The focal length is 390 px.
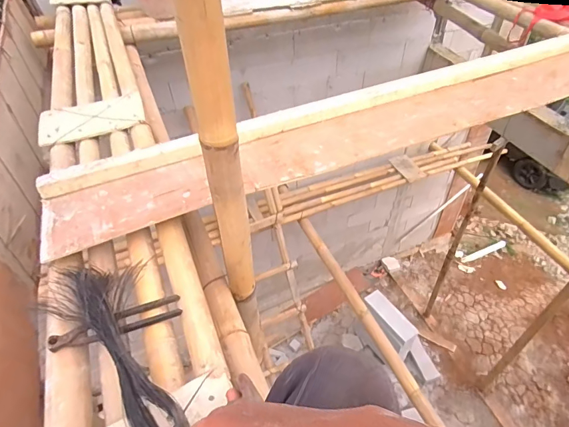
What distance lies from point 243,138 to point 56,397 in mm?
691

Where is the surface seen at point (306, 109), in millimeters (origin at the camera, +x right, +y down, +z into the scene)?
(68, -306, 1149)

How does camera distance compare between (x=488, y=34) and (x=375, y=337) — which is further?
(x=375, y=337)

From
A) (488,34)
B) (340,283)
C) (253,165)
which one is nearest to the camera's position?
(253,165)

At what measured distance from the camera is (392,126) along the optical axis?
106.3cm

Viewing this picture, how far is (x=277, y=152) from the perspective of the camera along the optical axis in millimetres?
1028

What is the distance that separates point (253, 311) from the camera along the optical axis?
1.03m

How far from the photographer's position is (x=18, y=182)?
1166mm

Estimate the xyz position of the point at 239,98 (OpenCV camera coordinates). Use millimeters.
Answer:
(-302, -801, 2746)

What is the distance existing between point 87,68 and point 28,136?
0.32 meters

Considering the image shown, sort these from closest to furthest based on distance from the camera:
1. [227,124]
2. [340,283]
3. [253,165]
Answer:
[227,124]
[253,165]
[340,283]

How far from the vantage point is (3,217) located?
101.2 centimetres

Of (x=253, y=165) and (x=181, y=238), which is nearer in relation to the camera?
(x=181, y=238)

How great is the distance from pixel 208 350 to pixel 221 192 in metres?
0.27

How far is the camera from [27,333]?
0.94m

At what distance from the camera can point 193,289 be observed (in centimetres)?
77.3

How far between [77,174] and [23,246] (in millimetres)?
273

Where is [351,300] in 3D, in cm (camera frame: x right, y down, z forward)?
(48.4, 62.0, 273.6)

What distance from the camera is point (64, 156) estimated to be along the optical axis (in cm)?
115.3

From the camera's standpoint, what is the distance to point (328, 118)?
3.701 feet

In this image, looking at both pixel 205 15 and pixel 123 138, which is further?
pixel 123 138

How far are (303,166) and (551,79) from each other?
931 mm

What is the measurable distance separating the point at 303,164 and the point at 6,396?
766 mm
